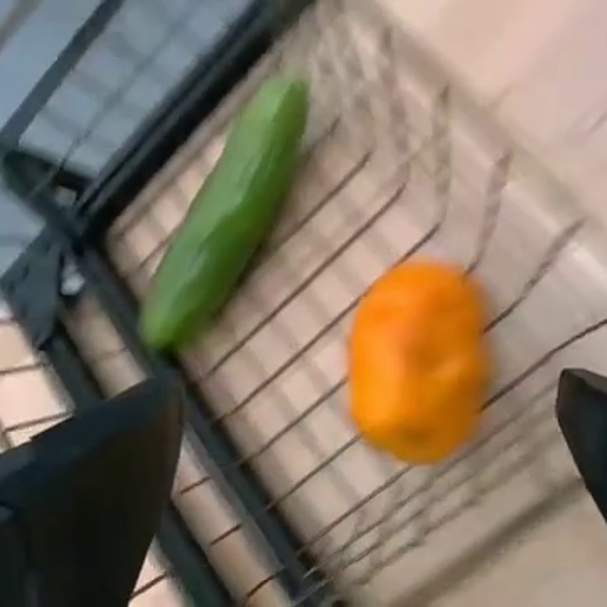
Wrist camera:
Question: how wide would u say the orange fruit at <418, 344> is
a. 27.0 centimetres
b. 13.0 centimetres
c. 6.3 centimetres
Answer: c. 6.3 centimetres

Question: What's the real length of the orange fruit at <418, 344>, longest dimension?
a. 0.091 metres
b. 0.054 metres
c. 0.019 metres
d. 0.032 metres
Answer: a. 0.091 metres

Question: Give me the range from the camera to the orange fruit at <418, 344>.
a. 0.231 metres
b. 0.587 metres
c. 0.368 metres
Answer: a. 0.231 metres

